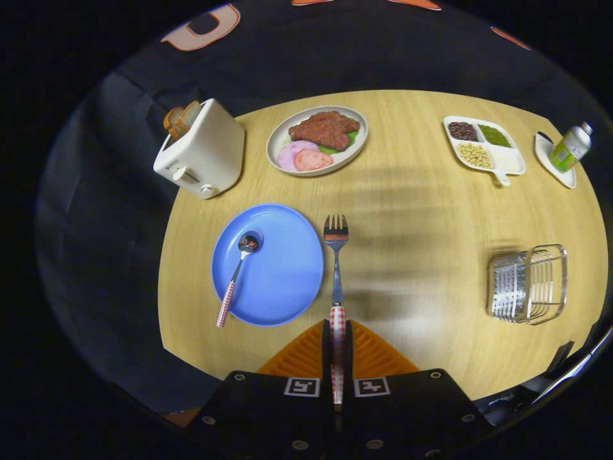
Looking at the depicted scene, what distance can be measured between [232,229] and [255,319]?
180 mm

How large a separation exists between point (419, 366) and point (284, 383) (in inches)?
10.34

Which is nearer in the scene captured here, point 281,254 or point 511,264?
point 511,264

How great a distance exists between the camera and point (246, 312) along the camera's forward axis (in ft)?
1.016

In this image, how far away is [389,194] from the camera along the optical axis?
0.985 feet

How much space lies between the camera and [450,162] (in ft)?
0.906

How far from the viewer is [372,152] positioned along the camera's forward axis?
0.338 metres

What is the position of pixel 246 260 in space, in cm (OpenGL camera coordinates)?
(-10.4, -5.8, -34.7)

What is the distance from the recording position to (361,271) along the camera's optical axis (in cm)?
27.9

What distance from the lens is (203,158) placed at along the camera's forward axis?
0.325 m

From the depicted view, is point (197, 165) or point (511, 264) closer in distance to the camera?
point (511, 264)

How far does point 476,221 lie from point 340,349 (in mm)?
278

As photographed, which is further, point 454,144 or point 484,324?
point 454,144

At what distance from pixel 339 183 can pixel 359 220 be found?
85 mm

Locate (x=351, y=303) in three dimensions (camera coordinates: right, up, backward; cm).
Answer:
(6.0, -11.8, -26.9)

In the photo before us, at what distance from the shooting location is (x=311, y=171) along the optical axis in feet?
1.081

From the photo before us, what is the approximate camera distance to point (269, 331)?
0.300 m

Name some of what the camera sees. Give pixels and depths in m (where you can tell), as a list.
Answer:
- green bottle (570, 147)
- spoon (237, 268): 0.335 m
- fork (336, 255)
- blue plate (281, 281): 0.311 m
- wire cutlery holder (527, 283)
- white toaster (202, 151): 0.314 m
